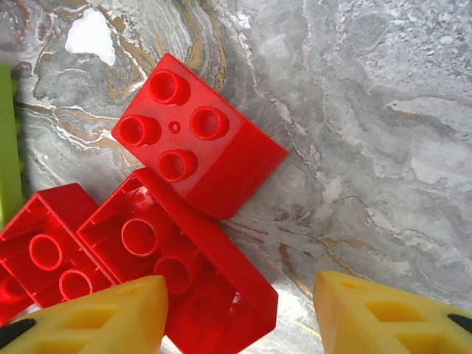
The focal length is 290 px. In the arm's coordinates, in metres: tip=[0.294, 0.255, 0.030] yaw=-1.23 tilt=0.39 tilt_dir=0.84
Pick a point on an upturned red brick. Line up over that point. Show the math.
Upturned red brick: pixel (184, 269)
Where the gripper would land: (240, 286)
Error right in the picture ≈ -0.017 m
Error up in the picture ≈ 0.006 m
Picture right, in the arm's axes = (cos(yaw), sin(yaw)) = (cos(-1.23), sin(-1.23)) = (0.334, -0.942)
Picture up, in the arm's axes = (-sin(yaw), cos(yaw)) = (0.942, 0.334)
Move = error right × picture right + error up × picture up = -0.017 × (0.334, -0.942) + 0.006 × (0.942, 0.334) = (0.000, 0.018) m
New position = tip + move = (0.294, 0.255) + (0.000, 0.018) = (0.294, 0.273) m
Length of the move = √(0.000² + 0.018²) = 0.018 m
Already lined up (within 0.02 m)? 0.018 < 0.02, so yes
